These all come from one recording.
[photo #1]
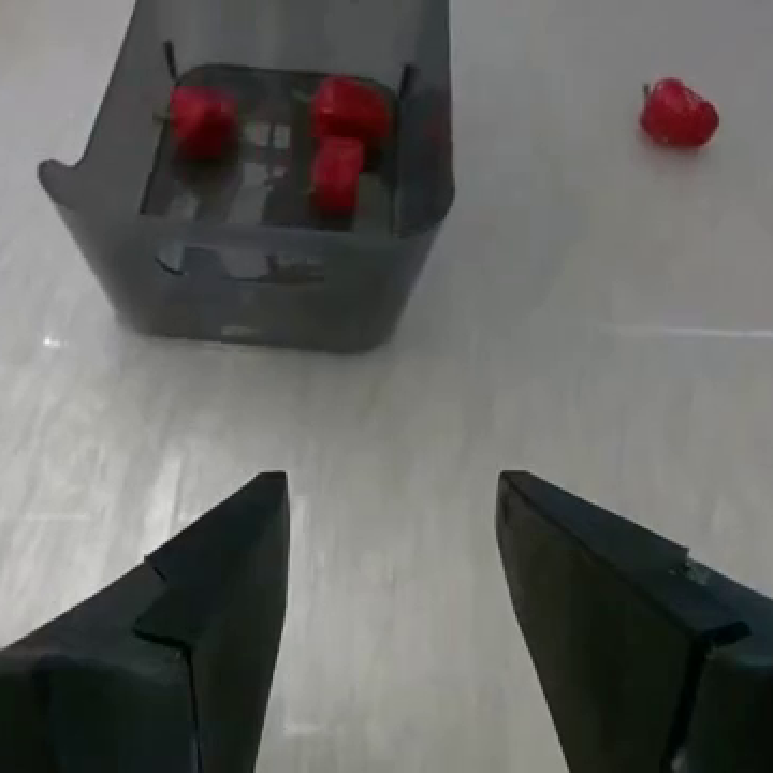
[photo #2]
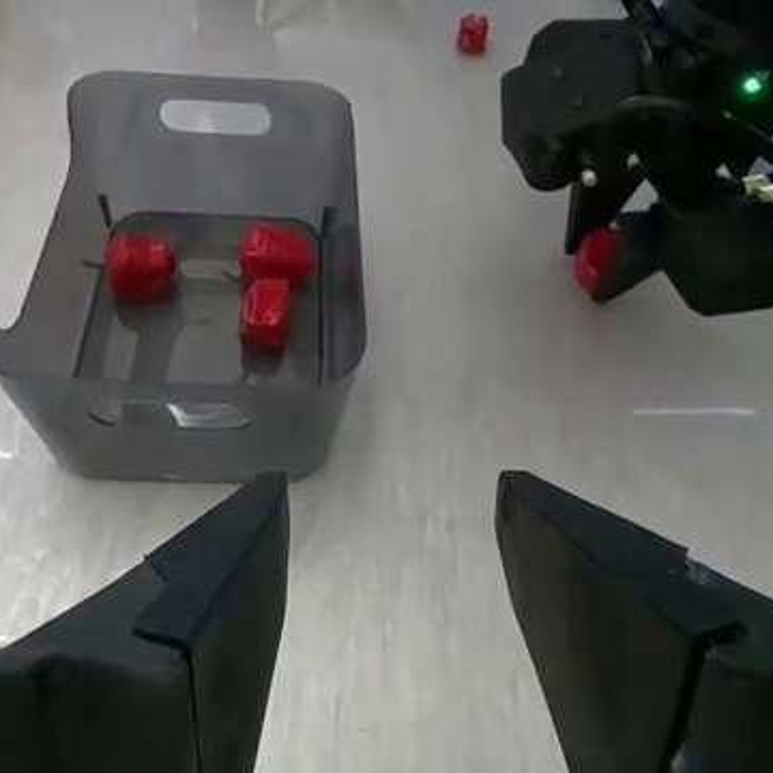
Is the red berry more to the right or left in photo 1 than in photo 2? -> right
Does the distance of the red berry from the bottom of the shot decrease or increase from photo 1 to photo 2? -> decrease
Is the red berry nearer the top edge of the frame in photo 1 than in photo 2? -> yes
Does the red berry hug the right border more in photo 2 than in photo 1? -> no
